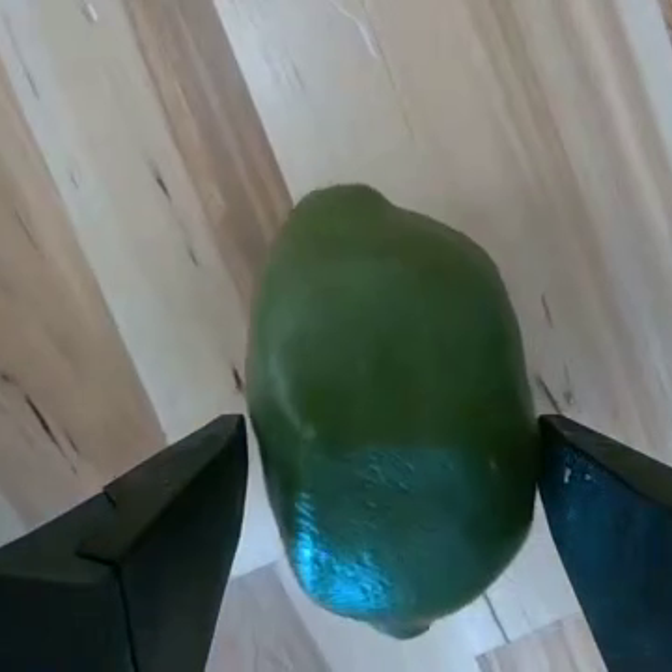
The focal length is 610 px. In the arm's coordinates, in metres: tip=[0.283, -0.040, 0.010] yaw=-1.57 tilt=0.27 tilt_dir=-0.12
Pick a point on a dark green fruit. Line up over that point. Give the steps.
Dark green fruit: pixel (385, 355)
Going straight down, the gripper lands at: (399, 446)
Gap right in the picture ≈ -0.004 m
Gap up in the picture ≈ 0.019 m
Picture right, in the arm's axes = (cos(yaw), sin(yaw)) = (cos(-1.57), sin(-1.57)) = (0.001, -1.000)
Picture up, in the arm's axes = (-sin(yaw), cos(yaw)) = (1.000, 0.001)
Move = gap right · picture right + gap up · picture up = -0.004 · (0.001, -1.000) + 0.019 · (1.000, 0.001) = (0.019, 0.004) m
New position = tip + move = (0.283, -0.040) + (0.019, 0.004) = (0.302, -0.036) m
Distance to move = √(0.019² + 0.004²) = 0.019 m
Already lined up (within 0.02 m)? 0.019 < 0.02, so yes
